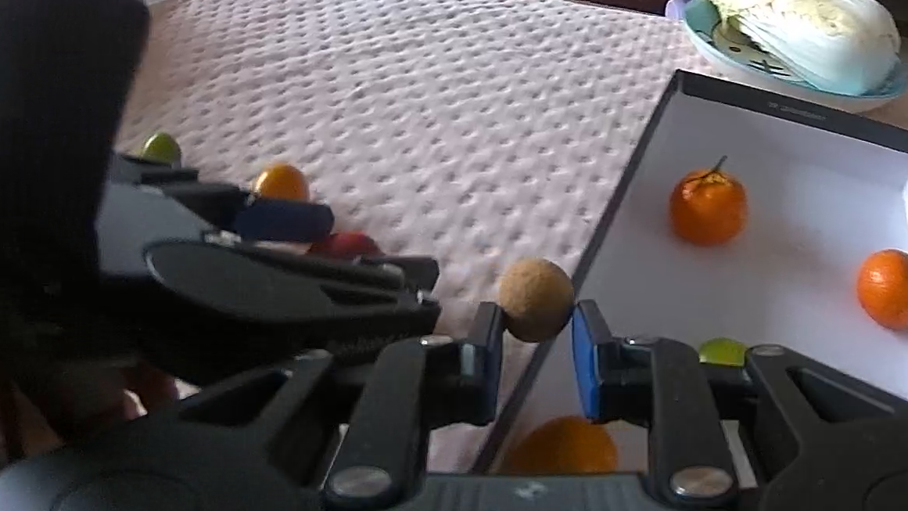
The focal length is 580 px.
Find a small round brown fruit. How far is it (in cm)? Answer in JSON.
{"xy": [534, 290], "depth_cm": 14.3}
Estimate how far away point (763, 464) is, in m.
0.072
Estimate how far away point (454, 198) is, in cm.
31.5
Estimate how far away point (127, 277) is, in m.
0.096
